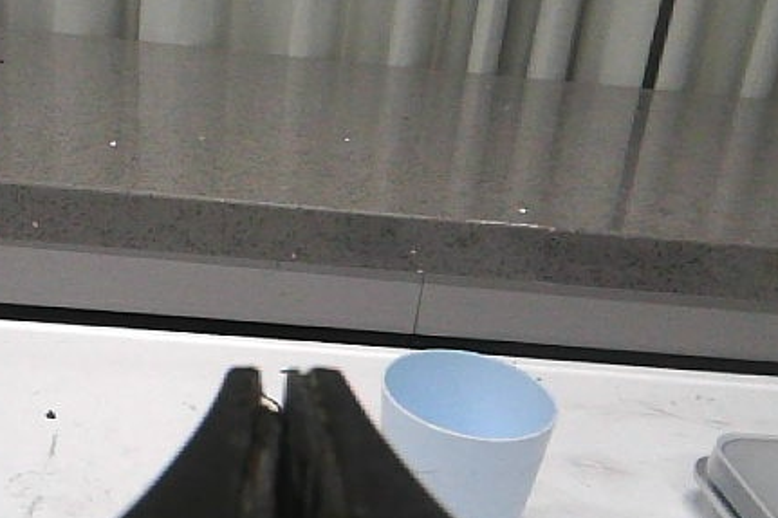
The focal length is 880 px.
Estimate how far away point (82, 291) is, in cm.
59.4
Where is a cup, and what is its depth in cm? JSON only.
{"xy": [470, 443], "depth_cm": 35.6}
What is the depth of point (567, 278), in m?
0.586
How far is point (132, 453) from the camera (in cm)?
45.9
